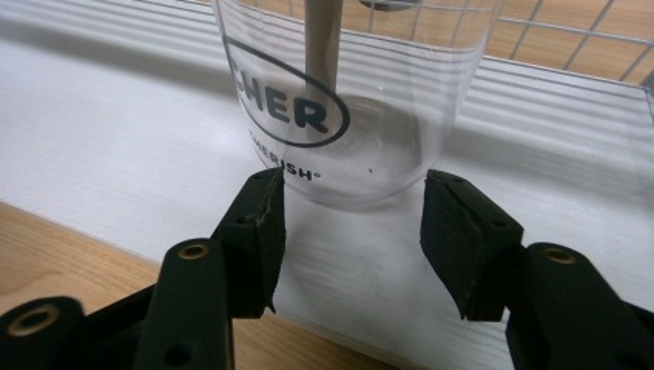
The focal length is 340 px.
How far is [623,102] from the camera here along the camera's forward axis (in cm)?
15.0

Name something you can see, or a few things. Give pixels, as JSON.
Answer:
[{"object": "clear printed glass", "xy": [347, 93]}]

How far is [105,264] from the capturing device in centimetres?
12.8

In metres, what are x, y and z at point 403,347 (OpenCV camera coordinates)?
(0.022, 0.046, 0.094)

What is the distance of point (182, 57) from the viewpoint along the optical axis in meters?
0.17

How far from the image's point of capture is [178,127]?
146 mm

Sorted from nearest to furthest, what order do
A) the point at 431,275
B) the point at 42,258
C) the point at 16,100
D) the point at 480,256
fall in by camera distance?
the point at 480,256
the point at 431,275
the point at 42,258
the point at 16,100

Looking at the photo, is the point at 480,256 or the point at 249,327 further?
the point at 249,327

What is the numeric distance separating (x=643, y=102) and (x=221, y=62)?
0.20 m

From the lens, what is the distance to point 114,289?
12.2 centimetres

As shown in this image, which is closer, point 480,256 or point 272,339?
point 480,256

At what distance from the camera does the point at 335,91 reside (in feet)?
0.27

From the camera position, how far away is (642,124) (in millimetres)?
143

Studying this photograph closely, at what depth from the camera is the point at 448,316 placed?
0.323 ft

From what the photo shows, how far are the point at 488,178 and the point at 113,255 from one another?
5.80 inches

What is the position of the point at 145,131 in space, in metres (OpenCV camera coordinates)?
(-0.079, -0.023, 0.145)

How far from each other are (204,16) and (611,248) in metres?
0.22

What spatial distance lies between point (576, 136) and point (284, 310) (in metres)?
0.14
